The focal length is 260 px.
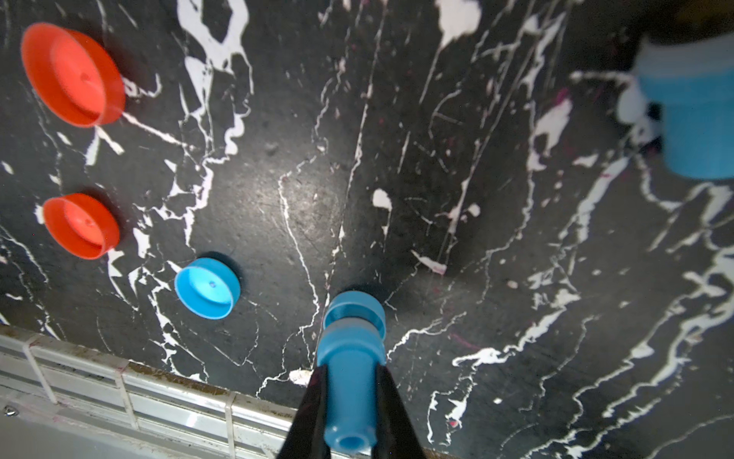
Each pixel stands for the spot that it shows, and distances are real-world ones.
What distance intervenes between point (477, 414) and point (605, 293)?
0.08 m

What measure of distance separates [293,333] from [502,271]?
9.5 centimetres

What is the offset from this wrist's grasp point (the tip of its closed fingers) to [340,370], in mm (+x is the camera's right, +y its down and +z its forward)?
(-5, -12, -19)

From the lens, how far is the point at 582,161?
76 millimetres

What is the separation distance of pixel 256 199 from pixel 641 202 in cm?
12.6

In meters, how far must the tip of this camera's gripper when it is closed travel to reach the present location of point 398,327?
0.03

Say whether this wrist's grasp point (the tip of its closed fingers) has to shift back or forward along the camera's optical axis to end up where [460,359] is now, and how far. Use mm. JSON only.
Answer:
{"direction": "forward", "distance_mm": 20}

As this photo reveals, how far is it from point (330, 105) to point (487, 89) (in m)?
0.04

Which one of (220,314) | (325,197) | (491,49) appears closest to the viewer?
(491,49)

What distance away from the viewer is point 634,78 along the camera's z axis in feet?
0.22

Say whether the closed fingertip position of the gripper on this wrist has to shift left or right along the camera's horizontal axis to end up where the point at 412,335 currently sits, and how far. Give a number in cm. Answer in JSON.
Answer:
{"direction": "right", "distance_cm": 2.4}

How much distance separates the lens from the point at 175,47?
0.08 m

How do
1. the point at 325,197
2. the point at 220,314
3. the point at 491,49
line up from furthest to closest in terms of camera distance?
the point at 220,314
the point at 325,197
the point at 491,49

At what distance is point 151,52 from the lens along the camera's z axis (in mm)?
80

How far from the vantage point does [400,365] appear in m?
0.12

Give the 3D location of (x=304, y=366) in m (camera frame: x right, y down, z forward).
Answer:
(-0.027, 0.065, 0.133)

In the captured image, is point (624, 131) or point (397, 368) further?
point (397, 368)

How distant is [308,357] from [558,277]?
0.369 ft

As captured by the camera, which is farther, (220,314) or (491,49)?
(220,314)

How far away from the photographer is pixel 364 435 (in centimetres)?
6.6

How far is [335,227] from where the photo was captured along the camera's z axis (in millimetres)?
96

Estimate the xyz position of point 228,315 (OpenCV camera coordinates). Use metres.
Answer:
(-0.062, 0.038, 0.125)

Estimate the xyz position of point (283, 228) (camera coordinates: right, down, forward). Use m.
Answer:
(-0.028, -0.001, 0.100)

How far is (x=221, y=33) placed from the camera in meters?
0.07

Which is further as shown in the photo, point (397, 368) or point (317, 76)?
point (397, 368)

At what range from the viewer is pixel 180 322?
0.434 feet

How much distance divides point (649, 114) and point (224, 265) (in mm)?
148
